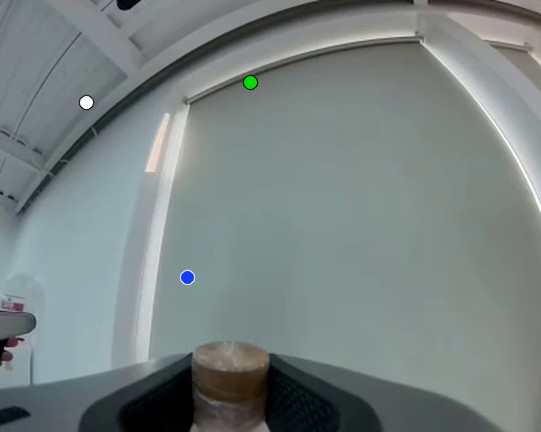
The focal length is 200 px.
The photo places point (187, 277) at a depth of 714 millimeters.
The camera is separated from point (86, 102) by 1338 millimeters.
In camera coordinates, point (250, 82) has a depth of 1195 millimeters.
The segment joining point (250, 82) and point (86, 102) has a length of 1525 millimeters.
